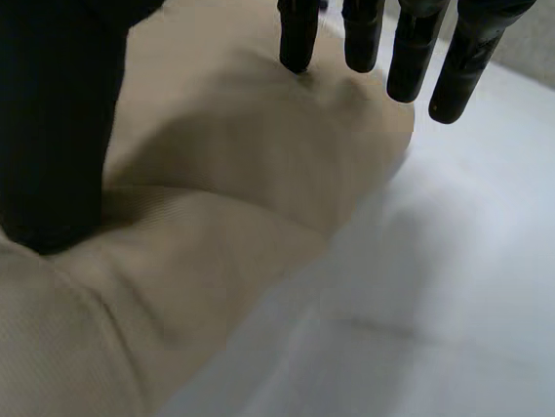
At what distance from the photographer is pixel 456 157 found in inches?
10.42

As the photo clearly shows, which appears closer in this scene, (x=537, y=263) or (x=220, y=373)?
(x=220, y=373)

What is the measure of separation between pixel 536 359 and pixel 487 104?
11.71 inches

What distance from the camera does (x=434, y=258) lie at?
0.180m

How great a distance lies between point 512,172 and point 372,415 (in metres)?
0.220

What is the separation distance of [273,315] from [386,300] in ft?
0.158

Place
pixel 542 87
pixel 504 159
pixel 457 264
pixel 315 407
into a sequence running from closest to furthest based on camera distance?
pixel 315 407 < pixel 457 264 < pixel 504 159 < pixel 542 87

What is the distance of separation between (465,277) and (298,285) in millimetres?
81

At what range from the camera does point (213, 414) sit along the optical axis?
110 millimetres

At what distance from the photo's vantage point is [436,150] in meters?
0.266

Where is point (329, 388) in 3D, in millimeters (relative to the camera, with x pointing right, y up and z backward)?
(17, -57, -122)

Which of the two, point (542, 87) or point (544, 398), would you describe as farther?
point (542, 87)

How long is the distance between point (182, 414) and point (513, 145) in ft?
1.017

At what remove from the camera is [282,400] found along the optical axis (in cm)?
11.7

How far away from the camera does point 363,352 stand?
13.5 cm

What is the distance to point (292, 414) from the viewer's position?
4.50 inches

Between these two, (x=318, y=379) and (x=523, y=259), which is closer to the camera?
(x=318, y=379)

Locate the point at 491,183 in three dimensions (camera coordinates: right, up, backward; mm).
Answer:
(140, 17, -248)

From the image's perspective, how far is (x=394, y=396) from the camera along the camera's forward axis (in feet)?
0.409

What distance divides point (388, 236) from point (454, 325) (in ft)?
0.164

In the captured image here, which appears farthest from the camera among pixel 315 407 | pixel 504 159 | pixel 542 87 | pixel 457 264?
pixel 542 87

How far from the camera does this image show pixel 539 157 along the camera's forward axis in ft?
0.972

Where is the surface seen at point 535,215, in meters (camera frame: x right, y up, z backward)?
(0.156, -0.004, -0.228)
